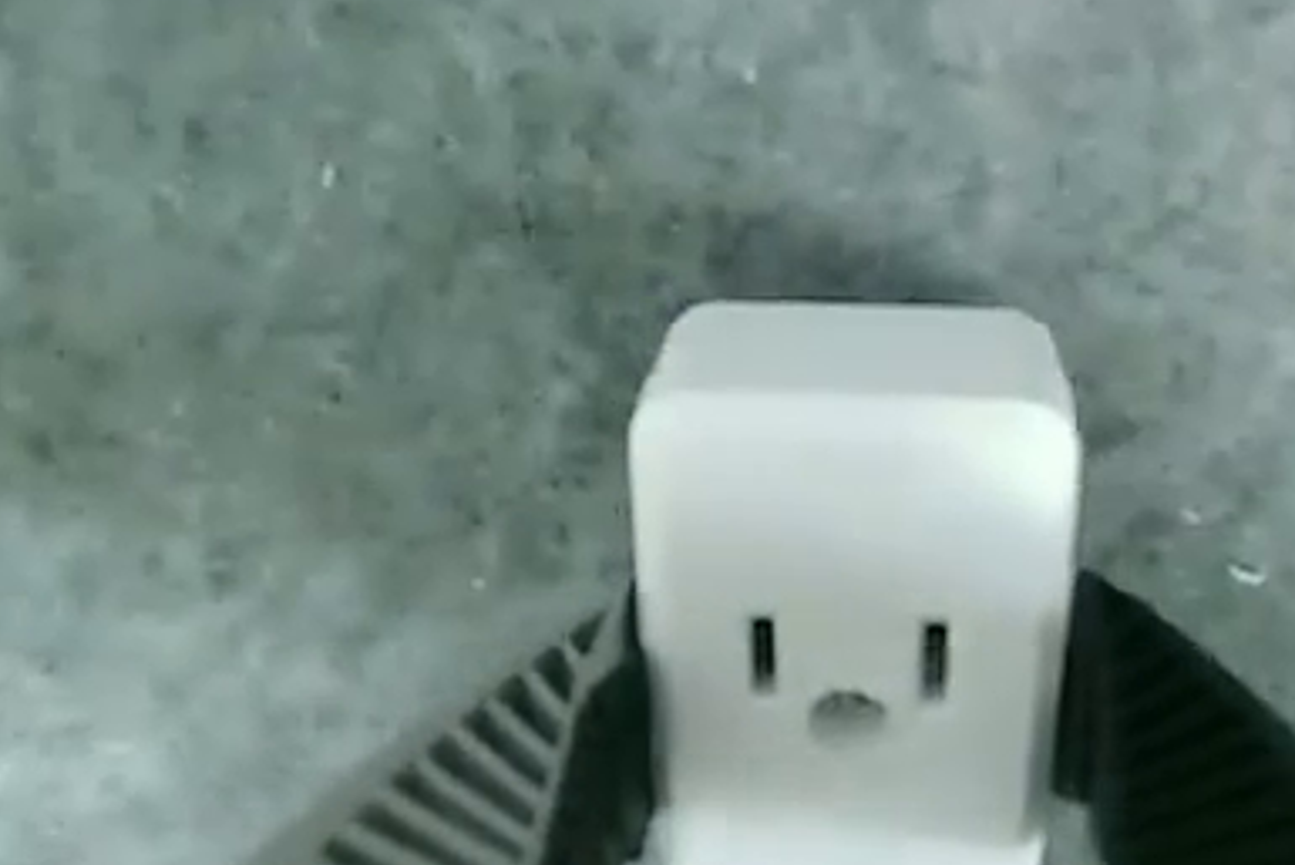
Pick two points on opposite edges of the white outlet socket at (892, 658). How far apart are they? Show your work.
Real span: about 2.8 cm
Edge pixels: (647, 658), (1061, 658)
Apparent span = 1061 - 647 = 414 px
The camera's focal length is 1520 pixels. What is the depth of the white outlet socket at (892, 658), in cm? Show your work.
Depth = focal length * real span / apparent span = 1520 * 2.8 / 414 = 10.3 cm
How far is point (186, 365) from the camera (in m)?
0.115
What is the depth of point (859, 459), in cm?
9.6
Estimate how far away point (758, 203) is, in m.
0.110
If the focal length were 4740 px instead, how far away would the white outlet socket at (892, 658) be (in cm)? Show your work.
Depth = focal length * real span / apparent span = 4740 * 2.8 / 414 = 32.1 cm
